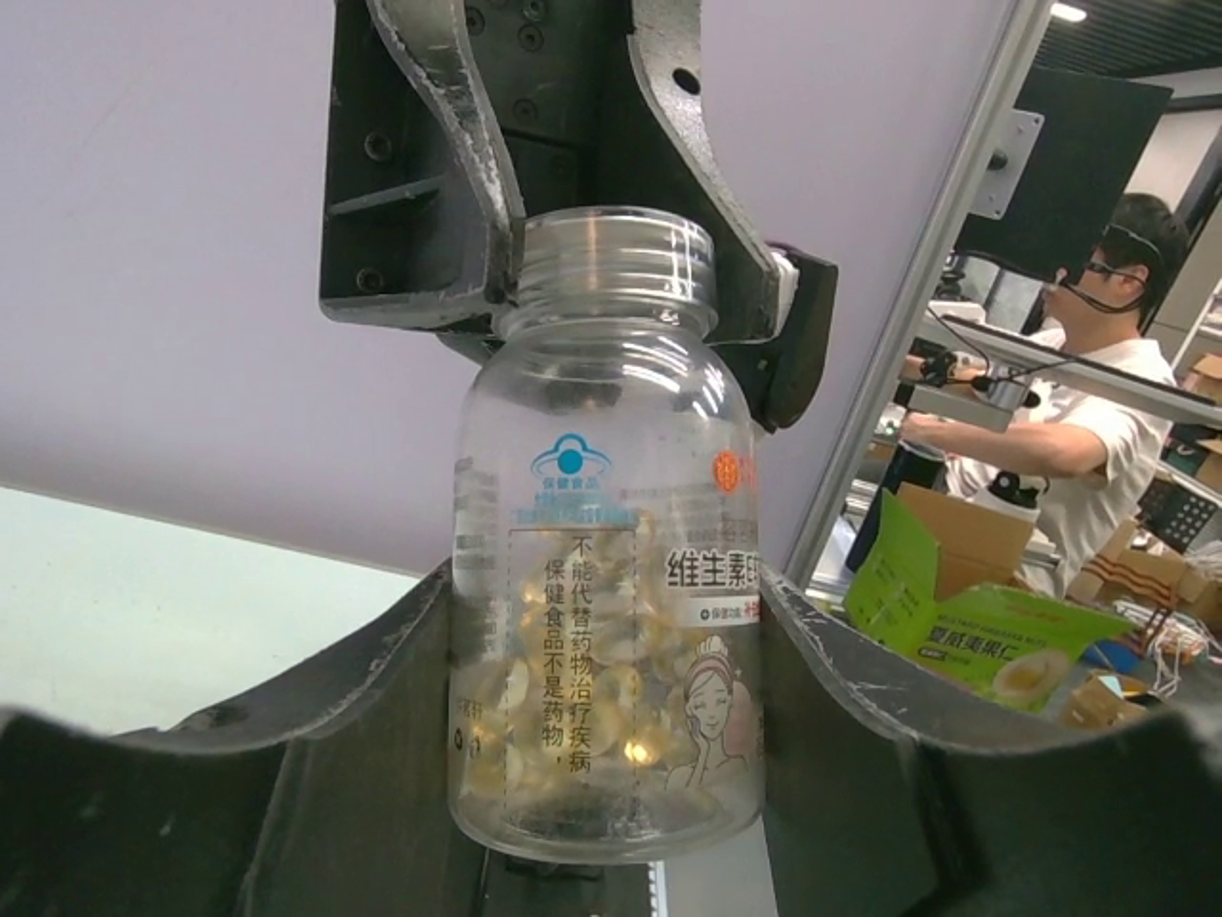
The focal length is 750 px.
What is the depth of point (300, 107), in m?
0.70
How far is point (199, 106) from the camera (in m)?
0.70
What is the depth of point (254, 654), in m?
0.65
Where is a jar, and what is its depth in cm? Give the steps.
Position in the image: (608, 740)
Endpoints: (606, 209), (606, 862)
Size in the image = 862 - 209 = 653 px
Physical size: about 9.7 cm
Depth = focal length * physical size / size in the image = 750 * 9.7 / 653 = 11.1 cm
